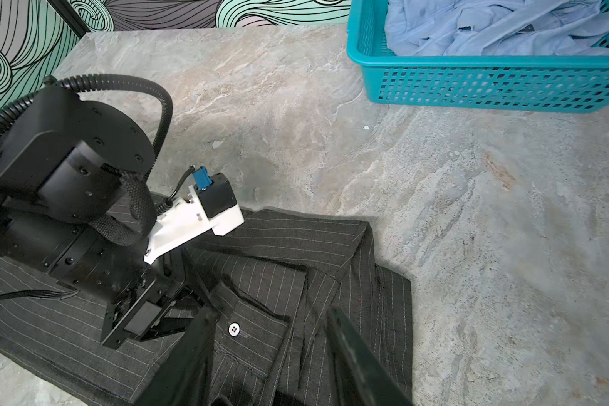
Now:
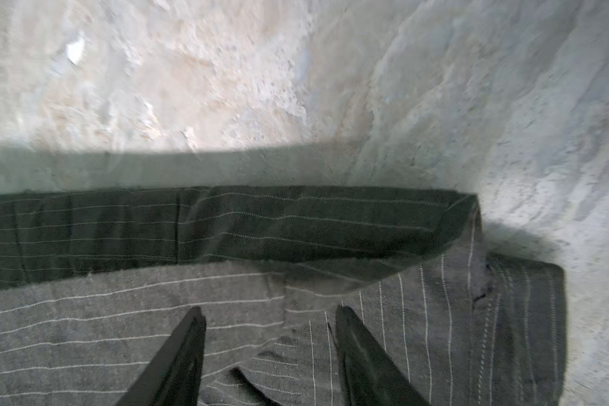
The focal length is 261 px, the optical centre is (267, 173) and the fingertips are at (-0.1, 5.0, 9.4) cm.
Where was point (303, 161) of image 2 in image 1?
[307, 213]
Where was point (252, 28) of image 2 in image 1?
[299, 159]
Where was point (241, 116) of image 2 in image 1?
[284, 189]
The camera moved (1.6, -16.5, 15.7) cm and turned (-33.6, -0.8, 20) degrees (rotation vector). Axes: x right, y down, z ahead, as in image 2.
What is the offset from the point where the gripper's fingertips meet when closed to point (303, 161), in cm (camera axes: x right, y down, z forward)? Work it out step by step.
Same point in image 1: (307, 213)
Lens distortion: small
With the camera's turn undone = (307, 213) rotated by (33.6, 0.8, -20) degrees = (299, 36)
Parallax in y = 36 - 161 = -125 px
Pixels from centre = 36 - 173 = -137 px
Depth = (focal length * move down - pixels from centre * move ahead) / parallax = (261 * (-16.5) - (-137) * 15.7) / (-125) = (-4306.5 - (-2150.9)) / (-125) = -2155.6 / (-125) = 17.2 cm
Right of the camera = (x - centre x) * depth / focal length = (303 - 267) * 17.2 / 261 = 2.4 cm
Down from the camera = (y - centre y) * depth / focal length = (161 - 173) * 17.2 / 261 = -0.8 cm
From the fingertips = (right, down, depth) - fingertips = (2.4, -0.8, 17.2) - (-0.1, 5.0, 9.4) = (2.5, -5.8, 7.8) cm
Is that point where the fingertips would close? no
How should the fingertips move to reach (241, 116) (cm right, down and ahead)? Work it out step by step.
Same point in image 1: (284, 189)
Lens distortion: small
With the camera's turn undone = (284, 189) rotated by (33.6, 0.8, -20) degrees = (266, 16)
Parallax in y = 16 - 116 = -100 px
Pixels from centre = 16 - 173 = -157 px
Depth = (focal length * move down - pixels from centre * move ahead) / parallax = (261 * (-16.5) - (-157) * 15.7) / (-100) = (-4306.5 - (-2464.9)) / (-100) = -1841.6 / (-100) = 18.4 cm
Right of the camera: about -1.9 cm
Down from the camera: about -3.8 cm
From the fingertips = (right, down, depth) - fingertips = (-1.9, -3.8, 18.4) - (-0.1, 5.0, 9.4) = (-1.8, -8.8, 9.0) cm
Is that point where the fingertips would close? no
